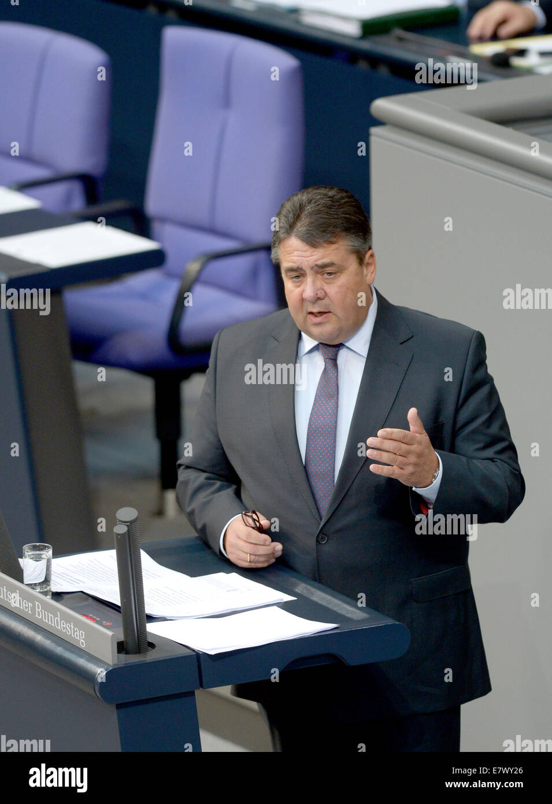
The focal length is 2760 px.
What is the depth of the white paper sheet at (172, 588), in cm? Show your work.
Opposite edges: (52, 559), (261, 606)
Physical size: about 33.8 cm
Apparent size = sqrt((261 - 52)^2 + (606 - 559)^2) = 214 px
Depth = focal length * physical size / apparent size = 2760 * 33.8 / 214 = 435.9 cm
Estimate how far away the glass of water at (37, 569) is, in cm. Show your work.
Opposite edges: (39, 543), (38, 592)
Physical size: about 7.6 cm
Apparent size = sqrt((39 - 38)^2 + (592 - 543)^2) = 49 px
Depth = focal length * physical size / apparent size = 2760 * 7.6 / 49 = 428.1 cm
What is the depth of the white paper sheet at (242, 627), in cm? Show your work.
Opposite edges: (147, 626), (337, 626)
Physical size: about 27.6 cm
Apparent size = 337 - 147 = 190 px
Depth = focal length * physical size / apparent size = 2760 * 27.6 / 190 = 400.9 cm
